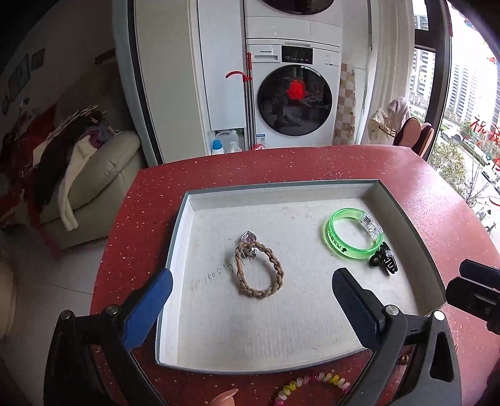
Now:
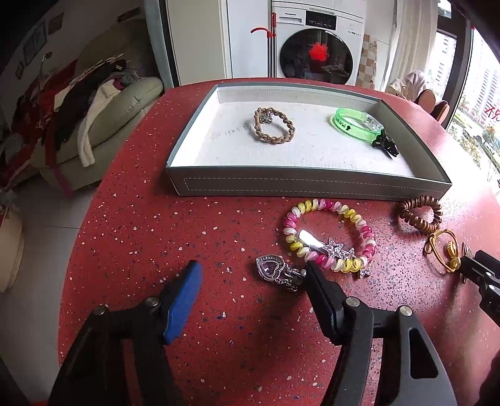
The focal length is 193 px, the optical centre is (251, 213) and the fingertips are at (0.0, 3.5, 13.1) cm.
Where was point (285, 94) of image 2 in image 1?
[269, 196]
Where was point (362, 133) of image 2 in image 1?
[359, 253]
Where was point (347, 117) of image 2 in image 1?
[341, 219]
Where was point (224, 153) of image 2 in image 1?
[207, 320]
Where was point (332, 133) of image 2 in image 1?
[325, 259]
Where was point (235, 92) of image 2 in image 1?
[210, 199]
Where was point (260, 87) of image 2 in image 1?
[239, 192]
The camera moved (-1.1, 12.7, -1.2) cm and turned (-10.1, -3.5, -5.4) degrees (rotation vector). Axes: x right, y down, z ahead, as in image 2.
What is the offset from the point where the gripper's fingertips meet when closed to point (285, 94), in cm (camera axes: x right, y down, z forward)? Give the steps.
Same point in image 1: (269, 196)
Lens distortion: too large to triangulate
Estimated depth ≈ 26.5 cm
Right of the camera ≈ 5.4 cm
Down from the camera ≈ -19.2 cm
From the fingertips = (right, down, depth) − fingertips = (5.4, -19.2, 26.5) − (0.0, 3.5, 13.1) = (5.4, -22.7, 13.4) cm
Would closing now pinch that exact spot? no
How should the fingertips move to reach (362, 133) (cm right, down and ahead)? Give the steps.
Same point in image 1: (359, 253)
Lens distortion: too large to triangulate
Estimated depth ≈ 20.4 cm
Right of the camera ≈ 14.2 cm
Down from the camera ≈ -10.3 cm
From the fingertips = (right, down, depth) − fingertips = (14.2, -10.3, 20.4) − (0.0, 3.5, 13.1) = (14.2, -13.8, 7.3) cm
Would closing now pinch that exact spot? no
